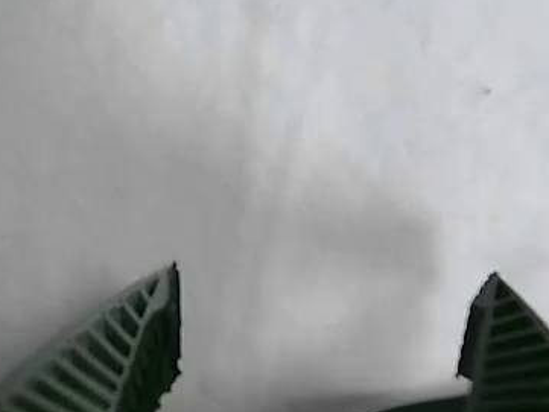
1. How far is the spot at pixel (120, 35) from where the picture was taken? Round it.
14 centimetres
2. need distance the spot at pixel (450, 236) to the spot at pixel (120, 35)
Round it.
8 centimetres
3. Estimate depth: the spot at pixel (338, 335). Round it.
14 centimetres
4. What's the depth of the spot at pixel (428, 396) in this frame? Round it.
14 centimetres
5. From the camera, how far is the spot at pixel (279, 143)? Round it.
14 centimetres
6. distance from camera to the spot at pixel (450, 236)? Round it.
14 centimetres
